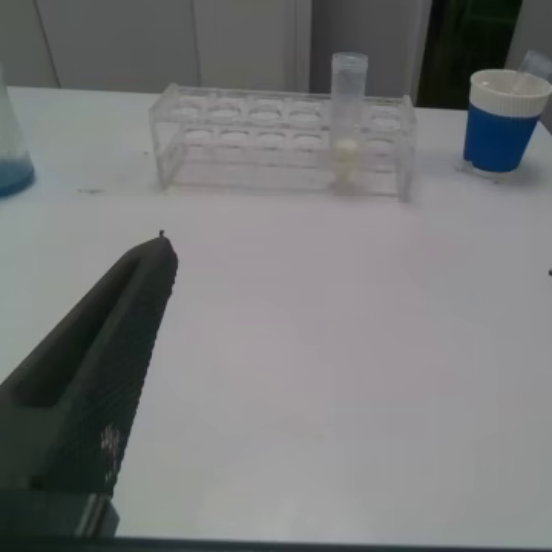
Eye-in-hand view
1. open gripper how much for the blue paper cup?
approx. 0.063 m
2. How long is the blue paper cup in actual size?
approx. 0.105 m
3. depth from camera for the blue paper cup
approx. 0.500 m
